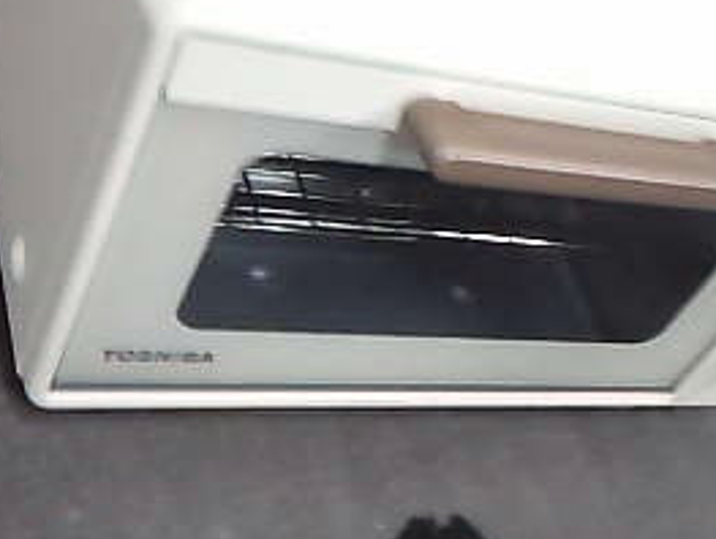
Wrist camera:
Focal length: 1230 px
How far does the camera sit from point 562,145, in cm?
Approx. 38.2 centimeters.
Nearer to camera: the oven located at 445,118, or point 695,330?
The oven located at 445,118.
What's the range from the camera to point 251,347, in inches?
Approx. 17.9 inches.
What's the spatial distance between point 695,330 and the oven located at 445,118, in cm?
Approx. 22.2 centimeters.
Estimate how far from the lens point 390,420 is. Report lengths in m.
Approx. 0.541 meters.
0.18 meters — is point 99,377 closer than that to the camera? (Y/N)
N.
